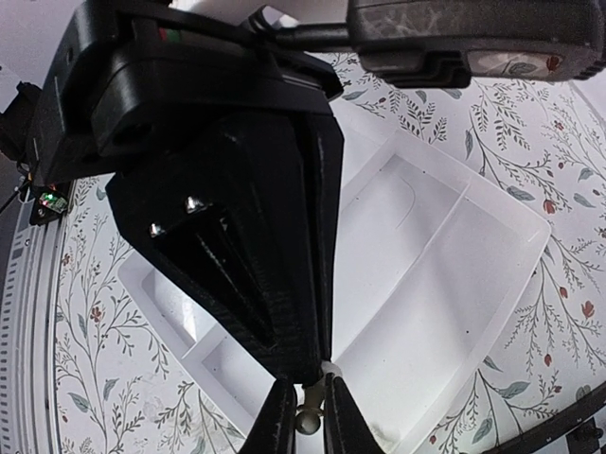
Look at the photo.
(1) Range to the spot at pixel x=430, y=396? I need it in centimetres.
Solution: 20 centimetres.
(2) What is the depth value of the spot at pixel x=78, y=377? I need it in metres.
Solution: 0.24 metres.
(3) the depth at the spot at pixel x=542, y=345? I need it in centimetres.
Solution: 20 centimetres.
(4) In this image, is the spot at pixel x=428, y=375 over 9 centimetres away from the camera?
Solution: Yes.
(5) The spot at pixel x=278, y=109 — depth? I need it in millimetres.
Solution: 74 millimetres.
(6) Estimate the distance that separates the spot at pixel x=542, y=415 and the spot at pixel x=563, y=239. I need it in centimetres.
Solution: 16 centimetres.
